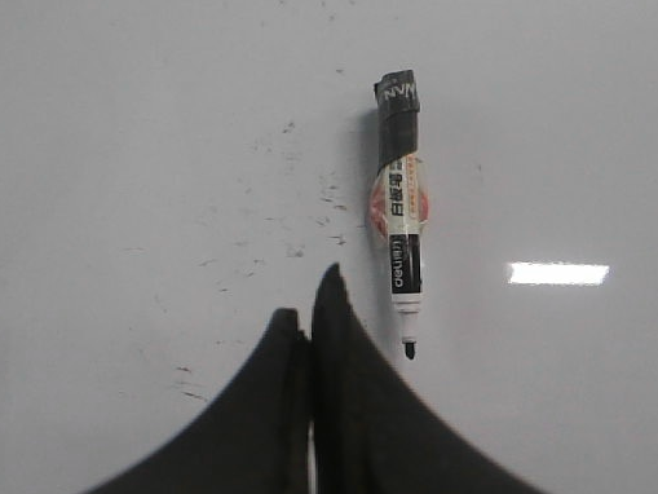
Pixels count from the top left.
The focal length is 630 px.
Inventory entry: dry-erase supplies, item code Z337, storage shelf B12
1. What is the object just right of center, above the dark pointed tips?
A whiteboard marker
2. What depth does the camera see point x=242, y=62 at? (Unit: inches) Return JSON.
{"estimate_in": 13.3}
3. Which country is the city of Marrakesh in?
Marrakesh is in Morocco.
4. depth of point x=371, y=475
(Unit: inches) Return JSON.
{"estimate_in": 2.7}
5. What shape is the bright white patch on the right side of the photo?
A thin horizontal rectangle
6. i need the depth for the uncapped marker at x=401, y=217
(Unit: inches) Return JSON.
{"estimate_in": 11.9}
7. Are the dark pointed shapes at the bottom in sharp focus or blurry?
Blurry
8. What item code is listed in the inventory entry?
The item code listed is Z337.
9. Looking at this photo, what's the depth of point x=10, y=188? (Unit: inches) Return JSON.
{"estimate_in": 13.1}
